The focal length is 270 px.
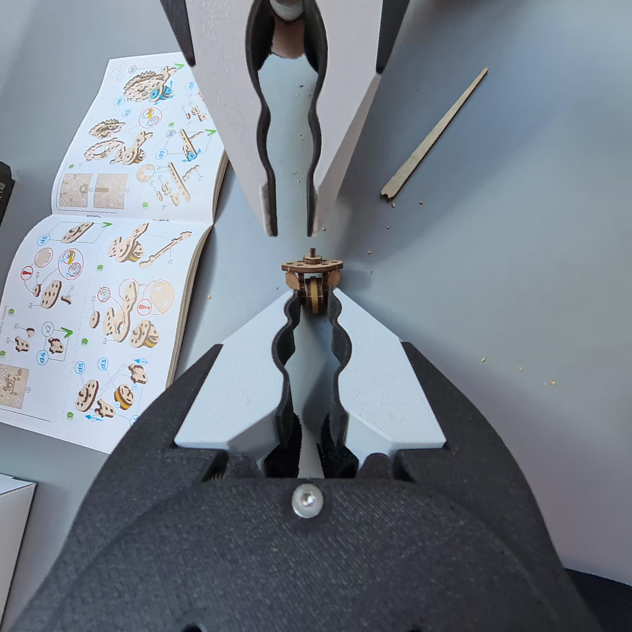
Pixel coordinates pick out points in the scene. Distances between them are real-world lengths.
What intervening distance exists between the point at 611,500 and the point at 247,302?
199mm

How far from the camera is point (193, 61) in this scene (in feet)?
0.308

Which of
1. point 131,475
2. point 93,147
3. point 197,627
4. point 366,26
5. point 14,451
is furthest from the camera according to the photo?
point 93,147

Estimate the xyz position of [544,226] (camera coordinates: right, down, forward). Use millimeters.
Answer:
(124, -48, 143)

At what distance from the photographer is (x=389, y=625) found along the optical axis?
0.037m

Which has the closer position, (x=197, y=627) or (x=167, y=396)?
(x=197, y=627)

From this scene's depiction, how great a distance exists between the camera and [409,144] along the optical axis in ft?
0.552

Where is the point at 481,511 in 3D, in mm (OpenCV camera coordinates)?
(32, 38, 52)

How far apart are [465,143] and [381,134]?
0.168 ft

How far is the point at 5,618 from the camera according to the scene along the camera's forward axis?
0.495 ft

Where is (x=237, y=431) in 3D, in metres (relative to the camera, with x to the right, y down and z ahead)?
(-0.020, 0.029, 0.066)

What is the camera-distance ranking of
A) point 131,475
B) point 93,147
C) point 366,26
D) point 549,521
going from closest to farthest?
point 131,475 → point 366,26 → point 549,521 → point 93,147

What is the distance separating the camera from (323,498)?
0.051 m

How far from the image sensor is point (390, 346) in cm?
9.4

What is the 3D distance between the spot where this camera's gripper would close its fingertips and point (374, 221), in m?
0.057

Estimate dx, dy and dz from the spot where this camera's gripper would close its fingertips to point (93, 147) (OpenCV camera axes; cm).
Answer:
(-17.8, -12.0, 5.9)

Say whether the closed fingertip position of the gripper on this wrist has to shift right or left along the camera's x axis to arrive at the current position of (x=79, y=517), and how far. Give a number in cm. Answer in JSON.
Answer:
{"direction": "left", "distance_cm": 4.6}

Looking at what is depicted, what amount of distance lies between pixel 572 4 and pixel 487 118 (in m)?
0.094

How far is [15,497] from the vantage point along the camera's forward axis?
15.4 cm

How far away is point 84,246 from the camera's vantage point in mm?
184

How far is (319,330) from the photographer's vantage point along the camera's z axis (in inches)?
6.06

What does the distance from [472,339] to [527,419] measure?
1.71 inches

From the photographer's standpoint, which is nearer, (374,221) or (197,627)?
(197,627)

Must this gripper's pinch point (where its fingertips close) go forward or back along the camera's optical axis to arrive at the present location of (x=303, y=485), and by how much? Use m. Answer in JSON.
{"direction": "back", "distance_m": 0.100}

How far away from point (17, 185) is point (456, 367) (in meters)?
0.366

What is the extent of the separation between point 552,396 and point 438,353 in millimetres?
53

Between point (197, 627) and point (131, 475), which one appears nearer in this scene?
point (197, 627)
